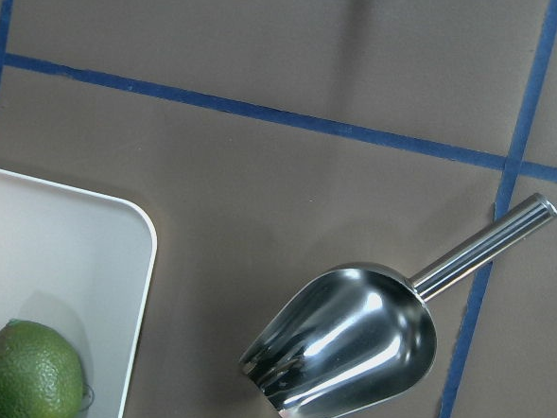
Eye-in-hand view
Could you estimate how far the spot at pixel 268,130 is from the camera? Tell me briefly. In this image, the depth of the spot at pixel 268,130 is roughly 32.8 centimetres.
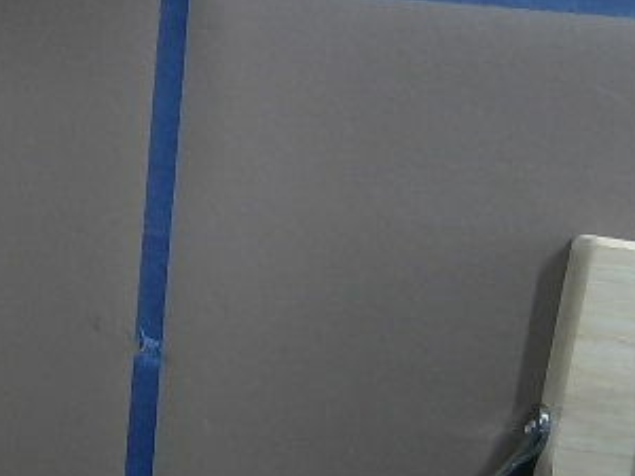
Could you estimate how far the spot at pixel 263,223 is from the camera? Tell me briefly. In this image, the depth of the spot at pixel 263,223 is roughly 34.6 centimetres.
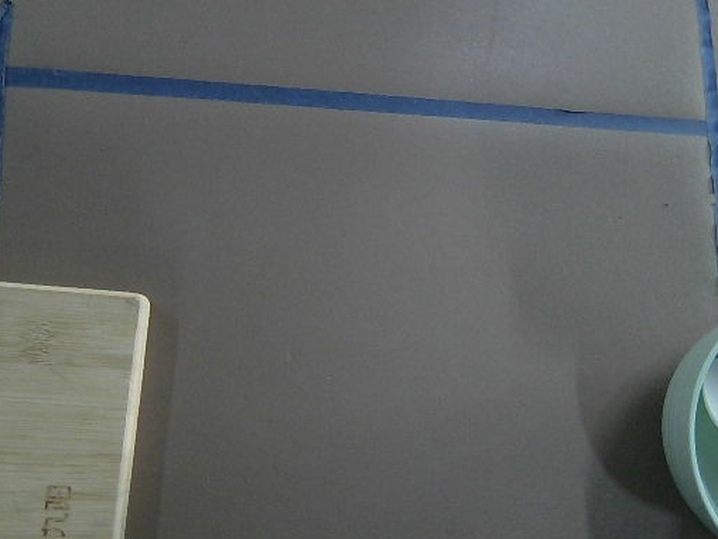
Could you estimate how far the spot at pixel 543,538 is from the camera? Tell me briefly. In this image, the depth of the spot at pixel 543,538 is roughly 34.5 centimetres.
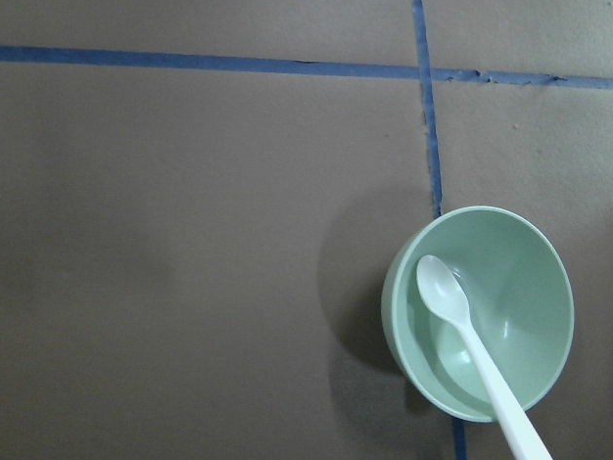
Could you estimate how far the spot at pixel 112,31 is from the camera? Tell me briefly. In this image, the depth of the spot at pixel 112,31 is roughly 29.9 centimetres.
